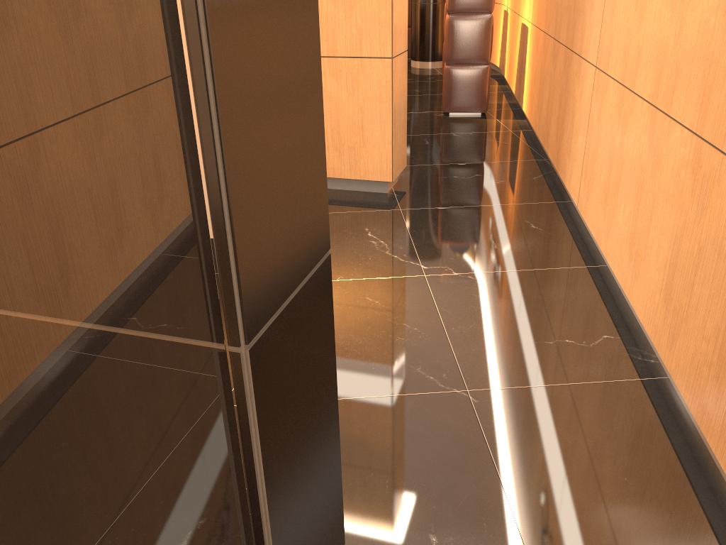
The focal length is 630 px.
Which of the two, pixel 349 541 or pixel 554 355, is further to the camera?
pixel 554 355

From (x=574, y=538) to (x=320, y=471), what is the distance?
0.84 metres

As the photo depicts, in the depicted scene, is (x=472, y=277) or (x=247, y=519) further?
(x=472, y=277)

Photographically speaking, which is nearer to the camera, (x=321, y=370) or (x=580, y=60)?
(x=321, y=370)

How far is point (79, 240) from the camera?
0.57 meters

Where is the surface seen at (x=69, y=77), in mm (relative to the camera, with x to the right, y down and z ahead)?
(-255, -169, 546)

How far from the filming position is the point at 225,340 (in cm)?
98

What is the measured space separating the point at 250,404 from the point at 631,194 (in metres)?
2.32

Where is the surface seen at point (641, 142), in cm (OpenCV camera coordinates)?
(119, -55, 269)

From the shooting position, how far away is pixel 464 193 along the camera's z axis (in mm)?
4473

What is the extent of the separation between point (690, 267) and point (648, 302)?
0.44 metres

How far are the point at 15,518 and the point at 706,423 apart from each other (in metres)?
2.04

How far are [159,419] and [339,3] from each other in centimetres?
375

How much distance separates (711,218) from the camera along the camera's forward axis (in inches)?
78.5

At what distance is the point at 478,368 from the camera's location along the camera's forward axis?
2541 millimetres

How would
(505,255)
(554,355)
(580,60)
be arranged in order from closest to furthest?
(554,355)
(505,255)
(580,60)

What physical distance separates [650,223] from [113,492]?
2.42 metres

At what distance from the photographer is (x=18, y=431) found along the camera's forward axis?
49cm

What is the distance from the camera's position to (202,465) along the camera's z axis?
896 millimetres

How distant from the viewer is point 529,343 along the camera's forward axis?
2.70 metres

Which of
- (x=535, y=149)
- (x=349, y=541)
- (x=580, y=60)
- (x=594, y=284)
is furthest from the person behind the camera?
(x=535, y=149)

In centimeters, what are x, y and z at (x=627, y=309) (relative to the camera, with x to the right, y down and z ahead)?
(123, 17, 294)

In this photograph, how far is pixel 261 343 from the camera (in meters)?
1.05
